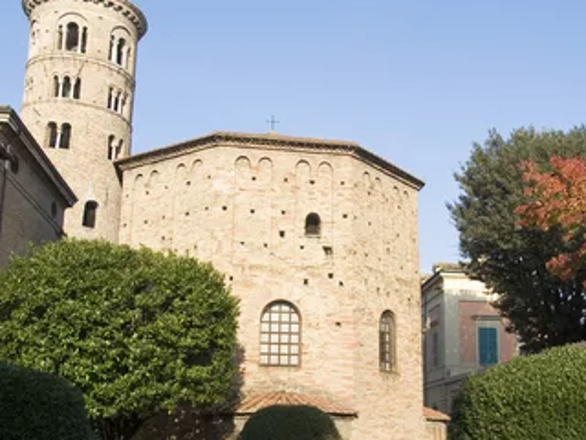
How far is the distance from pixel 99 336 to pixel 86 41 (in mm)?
28208

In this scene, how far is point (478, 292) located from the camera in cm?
4281

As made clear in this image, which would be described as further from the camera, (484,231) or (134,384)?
(484,231)

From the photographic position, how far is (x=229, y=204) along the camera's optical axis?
86.2ft

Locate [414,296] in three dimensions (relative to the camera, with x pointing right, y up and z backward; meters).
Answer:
(4.64, -2.89, -27.90)

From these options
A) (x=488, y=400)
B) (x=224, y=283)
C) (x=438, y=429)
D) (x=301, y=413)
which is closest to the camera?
(x=488, y=400)

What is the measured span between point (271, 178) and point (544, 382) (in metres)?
17.5

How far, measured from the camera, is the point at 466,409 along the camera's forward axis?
36.3 ft

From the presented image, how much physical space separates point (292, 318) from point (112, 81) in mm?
23346

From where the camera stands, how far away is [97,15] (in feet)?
144

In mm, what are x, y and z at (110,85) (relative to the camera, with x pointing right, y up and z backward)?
(-9987, 7400, -43254)

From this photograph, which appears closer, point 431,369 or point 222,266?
point 222,266

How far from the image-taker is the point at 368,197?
27304 mm

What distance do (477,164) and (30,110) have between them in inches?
1018

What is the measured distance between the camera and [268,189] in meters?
26.5

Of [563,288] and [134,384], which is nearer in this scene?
[134,384]

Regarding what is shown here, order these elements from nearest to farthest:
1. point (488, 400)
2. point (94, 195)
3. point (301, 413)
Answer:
point (488, 400) → point (301, 413) → point (94, 195)

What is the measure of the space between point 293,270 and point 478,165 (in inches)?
314

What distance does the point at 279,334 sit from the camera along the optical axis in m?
25.2

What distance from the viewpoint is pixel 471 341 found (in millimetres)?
41994

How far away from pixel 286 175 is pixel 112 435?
10554 mm

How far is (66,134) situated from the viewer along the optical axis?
4183 cm

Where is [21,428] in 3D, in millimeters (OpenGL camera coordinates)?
(-3339, -2580, -9453)
